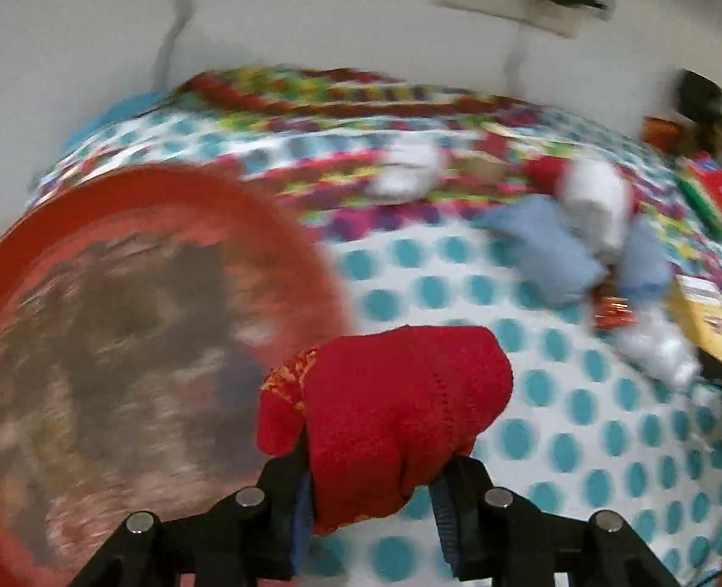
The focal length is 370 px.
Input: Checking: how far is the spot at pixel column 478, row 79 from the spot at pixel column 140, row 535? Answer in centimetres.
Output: I'd say 47.3 cm.
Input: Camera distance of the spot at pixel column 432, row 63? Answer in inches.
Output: 13.9 in, roughly.
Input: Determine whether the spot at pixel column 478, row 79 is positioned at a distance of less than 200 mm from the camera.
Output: No.
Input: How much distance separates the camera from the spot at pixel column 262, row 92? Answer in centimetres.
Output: Estimated at 34.3 cm.
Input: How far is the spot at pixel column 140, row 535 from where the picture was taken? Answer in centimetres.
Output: Looks like 5.5 cm.
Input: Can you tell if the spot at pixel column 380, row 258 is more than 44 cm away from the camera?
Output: No.
